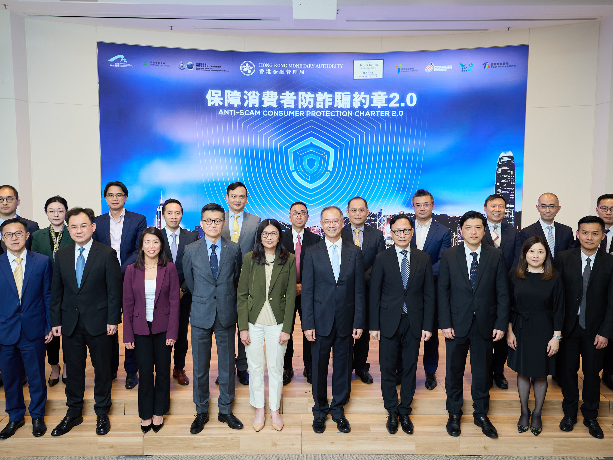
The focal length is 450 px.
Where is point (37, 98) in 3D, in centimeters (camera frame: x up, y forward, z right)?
(170, 579, -347)

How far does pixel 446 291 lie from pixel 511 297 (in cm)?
53

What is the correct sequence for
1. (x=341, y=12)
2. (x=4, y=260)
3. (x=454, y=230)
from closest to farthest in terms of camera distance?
(x=4, y=260), (x=341, y=12), (x=454, y=230)

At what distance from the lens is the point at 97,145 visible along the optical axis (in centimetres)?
606

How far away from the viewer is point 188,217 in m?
6.39

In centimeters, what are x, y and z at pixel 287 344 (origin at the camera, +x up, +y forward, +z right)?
(-102, 401, -17)

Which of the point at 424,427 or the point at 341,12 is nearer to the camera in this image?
the point at 424,427

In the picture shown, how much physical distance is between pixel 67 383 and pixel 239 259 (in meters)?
1.64

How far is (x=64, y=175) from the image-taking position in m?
5.95

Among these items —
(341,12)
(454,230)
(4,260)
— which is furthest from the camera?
(454,230)

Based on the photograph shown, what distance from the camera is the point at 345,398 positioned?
358cm

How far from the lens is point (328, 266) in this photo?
3.42m

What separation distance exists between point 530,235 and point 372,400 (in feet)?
6.68

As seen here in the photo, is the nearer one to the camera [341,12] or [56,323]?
[56,323]

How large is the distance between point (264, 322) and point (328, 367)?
884mm

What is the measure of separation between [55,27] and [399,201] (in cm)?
510

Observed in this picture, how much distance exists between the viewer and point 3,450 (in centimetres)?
349

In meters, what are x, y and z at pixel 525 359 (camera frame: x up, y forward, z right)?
(-1.00, 3.41, 1.69)

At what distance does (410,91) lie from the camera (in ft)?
20.5

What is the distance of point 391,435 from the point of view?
3572 mm

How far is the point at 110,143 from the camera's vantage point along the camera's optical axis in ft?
20.0

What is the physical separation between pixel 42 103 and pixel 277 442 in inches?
202

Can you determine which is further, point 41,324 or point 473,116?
point 473,116
